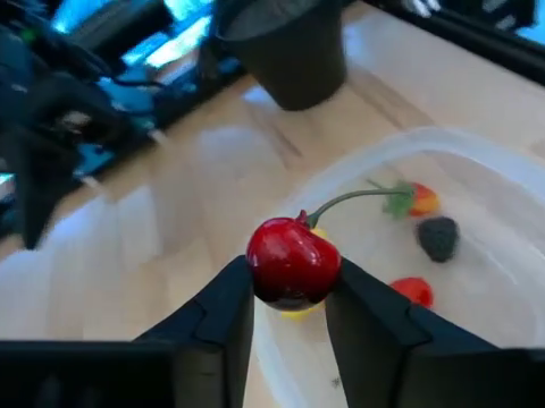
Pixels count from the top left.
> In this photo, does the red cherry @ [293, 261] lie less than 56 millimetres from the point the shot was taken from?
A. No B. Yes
A.
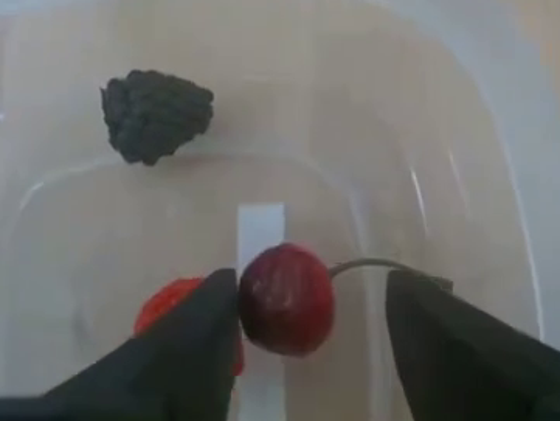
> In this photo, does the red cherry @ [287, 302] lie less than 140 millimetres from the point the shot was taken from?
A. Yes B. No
A.
